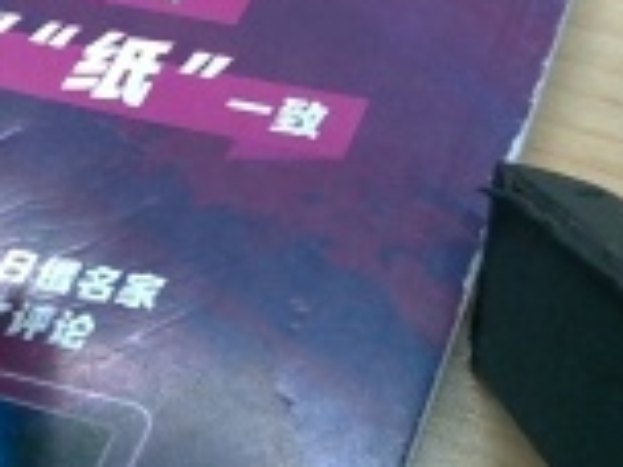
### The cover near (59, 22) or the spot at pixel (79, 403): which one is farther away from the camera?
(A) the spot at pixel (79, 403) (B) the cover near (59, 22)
B

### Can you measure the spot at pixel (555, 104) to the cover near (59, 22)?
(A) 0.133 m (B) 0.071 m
B

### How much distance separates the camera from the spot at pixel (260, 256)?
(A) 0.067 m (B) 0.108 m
B

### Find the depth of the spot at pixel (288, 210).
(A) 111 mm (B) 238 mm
A

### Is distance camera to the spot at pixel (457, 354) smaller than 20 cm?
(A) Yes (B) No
A

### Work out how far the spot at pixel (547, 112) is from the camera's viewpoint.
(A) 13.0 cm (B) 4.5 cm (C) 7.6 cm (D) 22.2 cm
A

